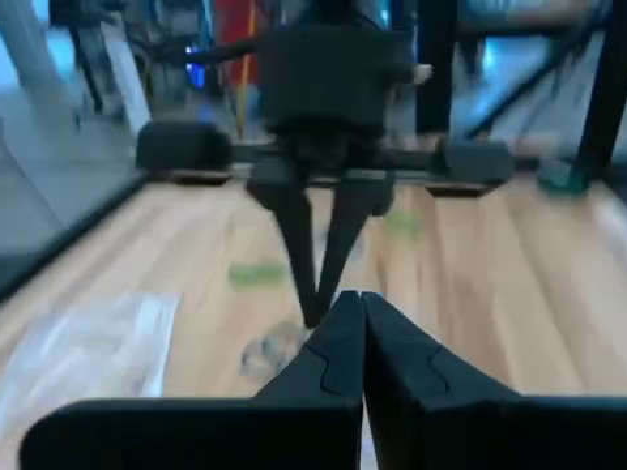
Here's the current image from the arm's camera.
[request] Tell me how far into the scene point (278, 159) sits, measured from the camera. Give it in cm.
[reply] 21.4 cm.
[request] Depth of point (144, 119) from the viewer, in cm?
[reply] 342.9 cm.
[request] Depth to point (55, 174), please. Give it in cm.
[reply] 317.9 cm.
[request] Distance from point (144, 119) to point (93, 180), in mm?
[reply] 735 mm.
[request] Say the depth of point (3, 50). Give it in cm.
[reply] 442.5 cm.
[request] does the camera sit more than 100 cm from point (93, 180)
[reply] Yes.
